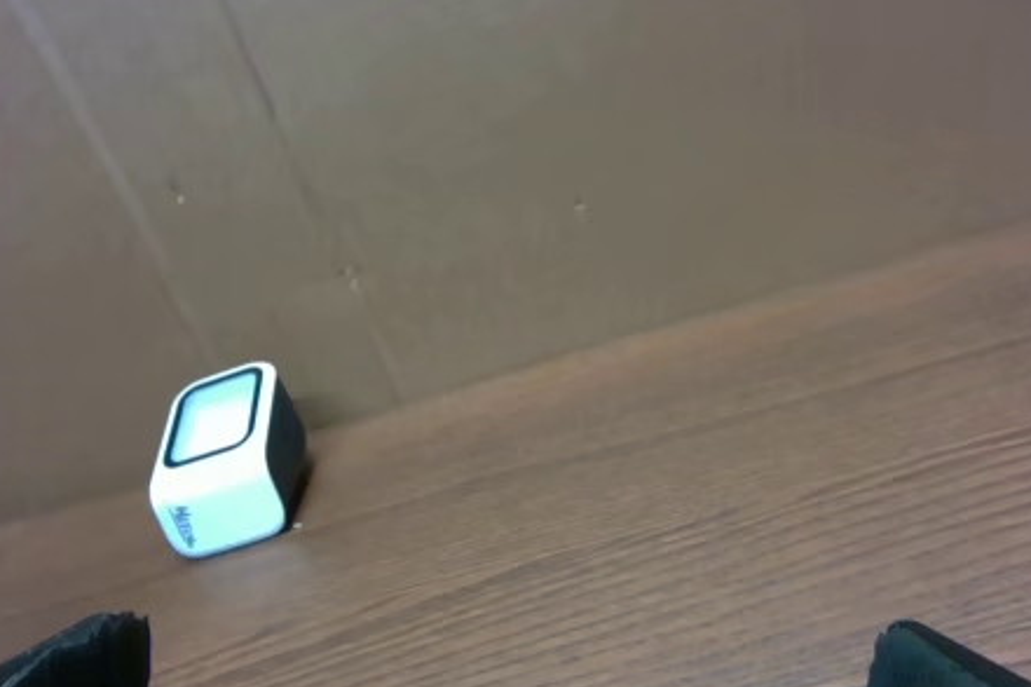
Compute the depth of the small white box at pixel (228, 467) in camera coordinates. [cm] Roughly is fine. about 51 cm
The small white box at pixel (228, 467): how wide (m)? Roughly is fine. about 0.11 m
